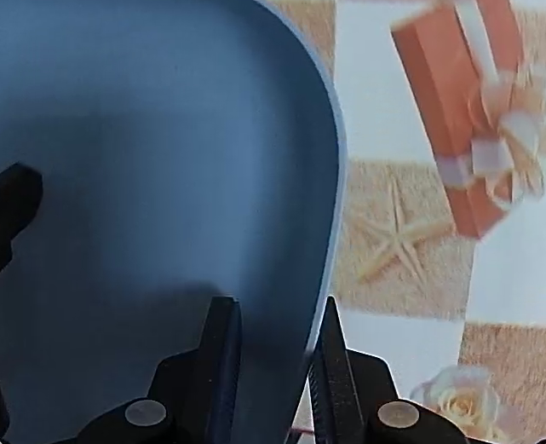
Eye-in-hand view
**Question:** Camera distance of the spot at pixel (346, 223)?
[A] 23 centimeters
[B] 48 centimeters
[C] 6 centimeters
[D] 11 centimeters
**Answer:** A

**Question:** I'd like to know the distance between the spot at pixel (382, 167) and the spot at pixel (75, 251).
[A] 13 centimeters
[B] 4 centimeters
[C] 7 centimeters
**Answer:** A

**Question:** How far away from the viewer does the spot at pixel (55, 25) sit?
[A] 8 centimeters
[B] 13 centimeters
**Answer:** B

